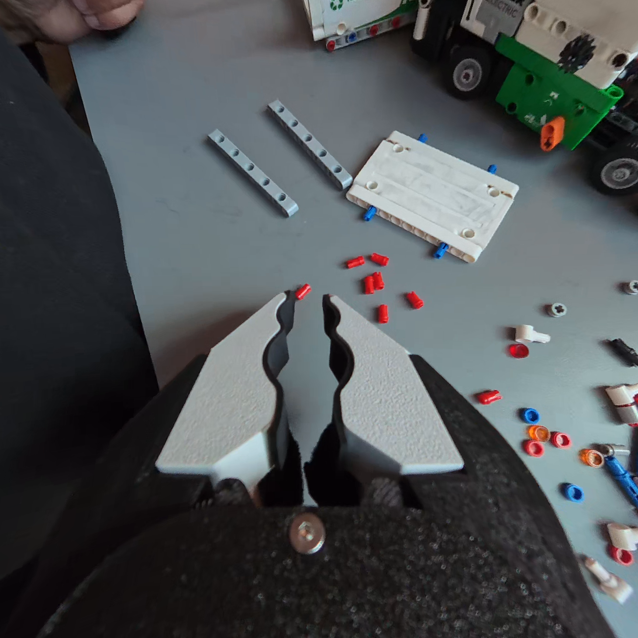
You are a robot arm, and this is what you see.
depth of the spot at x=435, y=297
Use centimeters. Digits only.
17.4

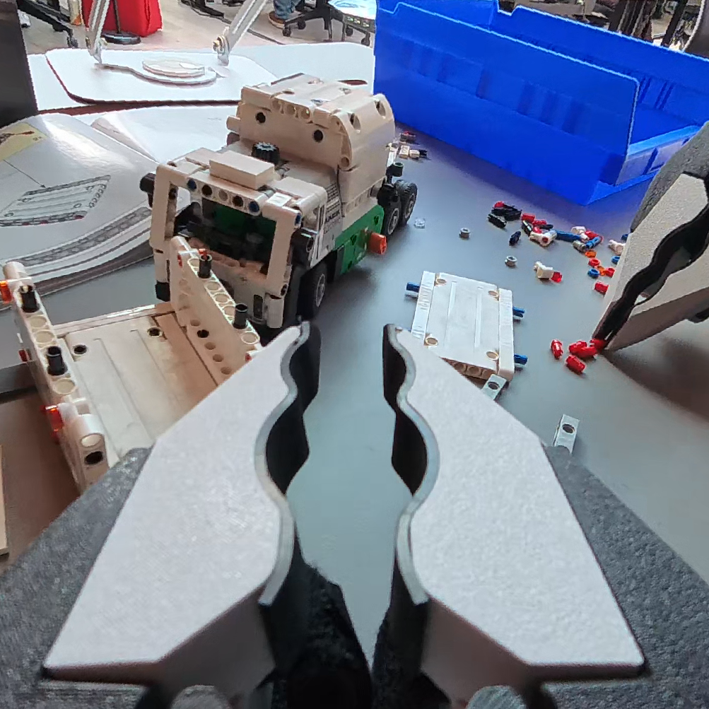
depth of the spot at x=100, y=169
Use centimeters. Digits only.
38.3

